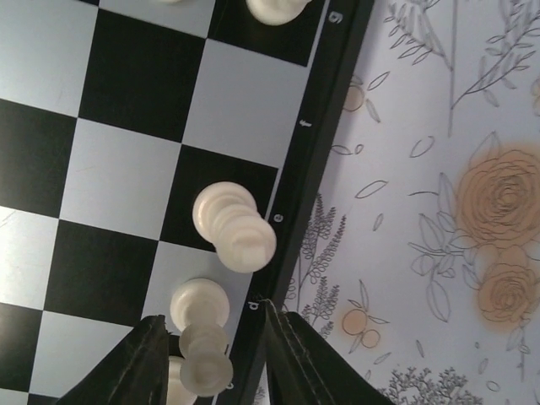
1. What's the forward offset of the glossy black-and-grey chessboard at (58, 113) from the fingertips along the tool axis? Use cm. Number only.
3.5
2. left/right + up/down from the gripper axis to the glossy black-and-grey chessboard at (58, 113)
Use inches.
2.0 left, 2.0 up
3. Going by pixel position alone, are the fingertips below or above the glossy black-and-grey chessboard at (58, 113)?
below
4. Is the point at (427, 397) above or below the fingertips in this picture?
below
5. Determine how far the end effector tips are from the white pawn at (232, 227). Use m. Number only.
0.034
